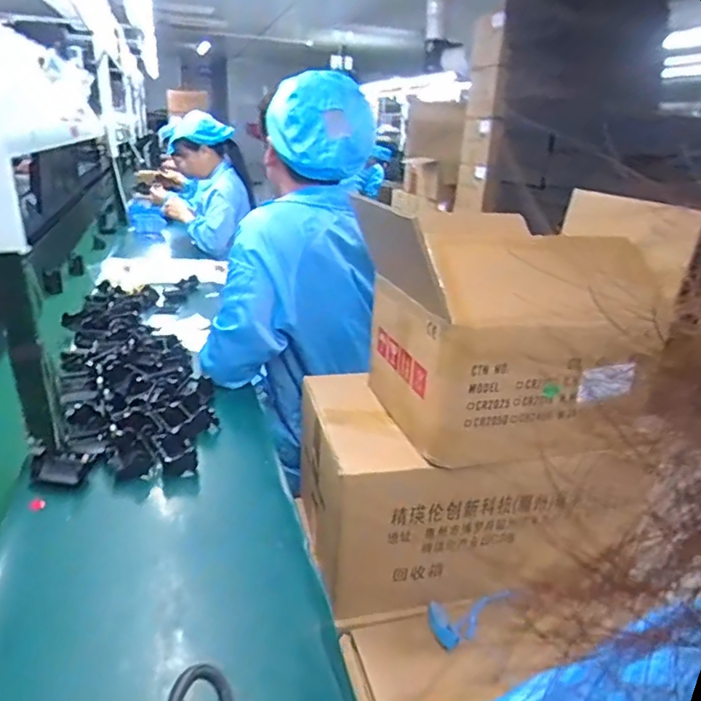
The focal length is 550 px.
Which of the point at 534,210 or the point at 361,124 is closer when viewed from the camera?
the point at 361,124

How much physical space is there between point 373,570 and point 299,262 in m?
0.55

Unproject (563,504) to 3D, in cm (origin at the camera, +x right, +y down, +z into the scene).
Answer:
(33.1, 24.0, 85.7)

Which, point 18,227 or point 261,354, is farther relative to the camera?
point 261,354

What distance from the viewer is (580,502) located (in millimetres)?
855

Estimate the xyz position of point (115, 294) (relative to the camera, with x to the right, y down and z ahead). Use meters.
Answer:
(-0.621, -0.147, 1.456)

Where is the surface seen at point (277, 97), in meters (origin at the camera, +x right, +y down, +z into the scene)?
(-0.139, -0.479, 1.043)

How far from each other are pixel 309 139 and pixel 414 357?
18.88 inches

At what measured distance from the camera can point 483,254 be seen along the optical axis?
766 millimetres

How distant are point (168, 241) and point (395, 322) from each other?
5.777ft

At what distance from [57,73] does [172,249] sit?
0.75 meters

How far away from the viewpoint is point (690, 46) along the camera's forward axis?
165.6cm

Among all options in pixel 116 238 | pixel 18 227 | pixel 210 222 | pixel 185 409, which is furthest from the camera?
pixel 116 238

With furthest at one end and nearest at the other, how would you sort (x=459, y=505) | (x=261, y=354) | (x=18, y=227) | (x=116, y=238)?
(x=116, y=238), (x=261, y=354), (x=459, y=505), (x=18, y=227)

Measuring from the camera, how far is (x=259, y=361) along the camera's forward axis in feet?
3.55

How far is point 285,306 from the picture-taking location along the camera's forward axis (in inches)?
40.47

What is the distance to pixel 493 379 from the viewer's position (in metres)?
0.72

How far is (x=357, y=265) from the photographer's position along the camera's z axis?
1104 millimetres

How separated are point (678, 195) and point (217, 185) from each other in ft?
5.79

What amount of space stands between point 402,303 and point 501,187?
1972 millimetres

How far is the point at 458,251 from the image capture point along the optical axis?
757mm

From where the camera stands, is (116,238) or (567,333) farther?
(116,238)

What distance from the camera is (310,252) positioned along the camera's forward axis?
1.03 meters
